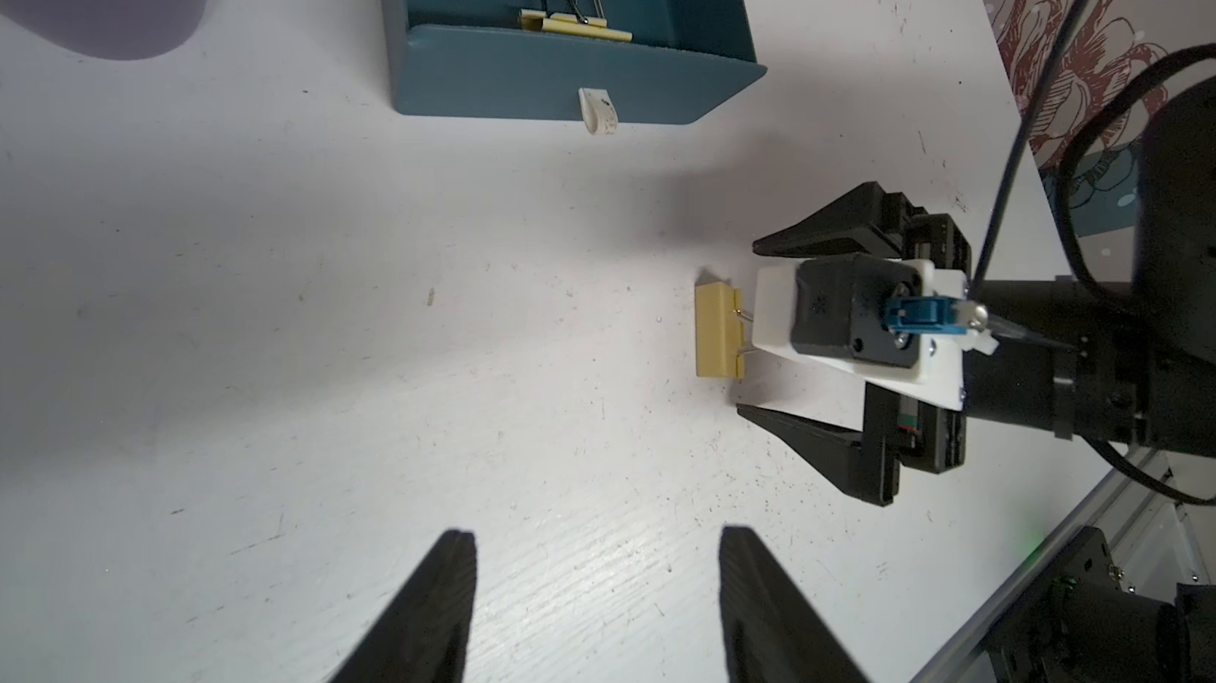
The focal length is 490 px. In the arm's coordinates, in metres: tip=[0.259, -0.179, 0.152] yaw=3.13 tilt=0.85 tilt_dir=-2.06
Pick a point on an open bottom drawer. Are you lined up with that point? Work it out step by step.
Open bottom drawer: pixel (554, 75)
Where the gripper would land if it went straight down: (450, 470)
Error right in the picture ≈ 0.024 m
Error up in the picture ≈ 0.164 m
Picture right, in the arm's axes = (cos(yaw), sin(yaw)) = (cos(3.13), sin(3.13)) = (-1.000, 0.012)
Picture up, in the arm's axes = (-sin(yaw), cos(yaw)) = (-0.012, -1.000)
Move = error right × picture right + error up × picture up = 0.024 × (-1.000, 0.012) + 0.164 × (-0.012, -1.000) = (-0.026, -0.164) m
New position = tip + move = (0.259, -0.179) + (-0.026, -0.164) = (0.233, -0.343) m
Length of the move = √((-0.026)² + (-0.164)²) = 0.166 m
Lined up (within 0.02 m)? 0.166 ≥ 0.02, so no
